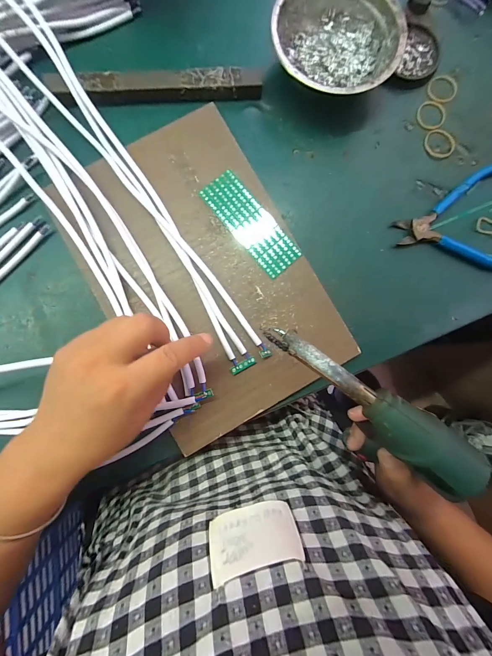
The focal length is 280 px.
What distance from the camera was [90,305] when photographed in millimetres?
284

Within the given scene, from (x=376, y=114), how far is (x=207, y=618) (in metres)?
0.443

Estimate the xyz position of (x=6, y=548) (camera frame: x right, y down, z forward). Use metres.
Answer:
(-0.168, 0.154, 0.196)

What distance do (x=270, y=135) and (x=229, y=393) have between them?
273 mm

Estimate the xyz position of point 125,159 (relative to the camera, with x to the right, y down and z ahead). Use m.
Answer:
(-0.118, -0.165, 0.274)

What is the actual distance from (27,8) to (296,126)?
10.34 inches

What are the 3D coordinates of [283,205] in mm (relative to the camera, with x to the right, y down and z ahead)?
(39, -128, 293)

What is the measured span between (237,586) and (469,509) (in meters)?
1.133

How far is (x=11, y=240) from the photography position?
10.87 inches

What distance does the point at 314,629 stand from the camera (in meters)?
0.148

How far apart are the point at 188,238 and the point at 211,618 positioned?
28.1 centimetres

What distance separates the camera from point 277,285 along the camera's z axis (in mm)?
281

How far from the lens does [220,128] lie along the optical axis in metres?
0.288

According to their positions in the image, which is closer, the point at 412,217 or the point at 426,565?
the point at 426,565

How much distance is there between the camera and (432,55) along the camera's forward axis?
0.299 metres

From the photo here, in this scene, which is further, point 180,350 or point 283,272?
point 283,272

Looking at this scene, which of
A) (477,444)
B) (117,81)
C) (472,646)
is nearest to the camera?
(472,646)

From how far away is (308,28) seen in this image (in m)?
0.295

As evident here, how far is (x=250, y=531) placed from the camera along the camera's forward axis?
0.183 metres

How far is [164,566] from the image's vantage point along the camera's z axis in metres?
0.174

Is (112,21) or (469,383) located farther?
(469,383)

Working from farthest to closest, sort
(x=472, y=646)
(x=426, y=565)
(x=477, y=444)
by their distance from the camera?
(x=477, y=444) > (x=426, y=565) > (x=472, y=646)

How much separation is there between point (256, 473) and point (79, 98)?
390mm
